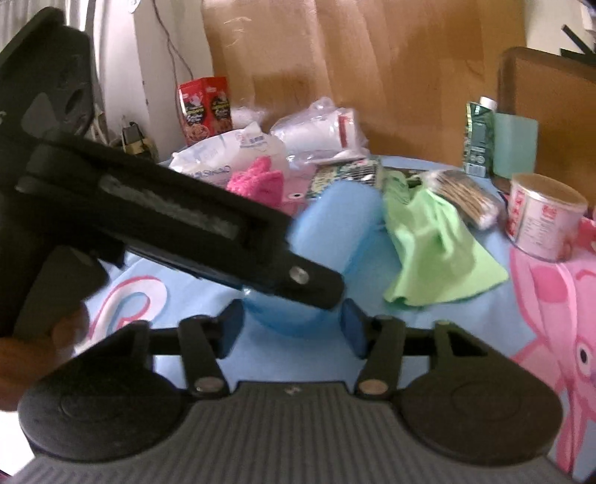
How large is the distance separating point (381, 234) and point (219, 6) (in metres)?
0.724

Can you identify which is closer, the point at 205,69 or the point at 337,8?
the point at 337,8

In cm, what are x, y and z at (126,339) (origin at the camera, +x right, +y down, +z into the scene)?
(-5.2, 3.2, 7.2)

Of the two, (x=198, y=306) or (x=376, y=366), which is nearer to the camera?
(x=376, y=366)

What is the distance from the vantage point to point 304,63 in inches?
19.81

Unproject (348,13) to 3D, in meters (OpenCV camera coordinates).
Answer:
(0.109, -0.421, 0.386)

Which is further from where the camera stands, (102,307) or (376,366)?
(102,307)

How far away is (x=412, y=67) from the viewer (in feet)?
1.261

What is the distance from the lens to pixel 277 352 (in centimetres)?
13.9

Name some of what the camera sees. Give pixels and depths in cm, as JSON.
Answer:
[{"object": "green carton", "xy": [479, 140], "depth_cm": 32.6}]

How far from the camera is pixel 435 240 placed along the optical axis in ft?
0.588

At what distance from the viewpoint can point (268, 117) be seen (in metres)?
0.627

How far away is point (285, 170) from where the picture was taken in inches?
13.85

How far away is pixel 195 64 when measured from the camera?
0.674m

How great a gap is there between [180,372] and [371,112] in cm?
51.6

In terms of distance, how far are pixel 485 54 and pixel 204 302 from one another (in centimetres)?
52.2

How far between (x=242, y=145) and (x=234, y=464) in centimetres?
32.8

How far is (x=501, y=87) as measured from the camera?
0.985ft
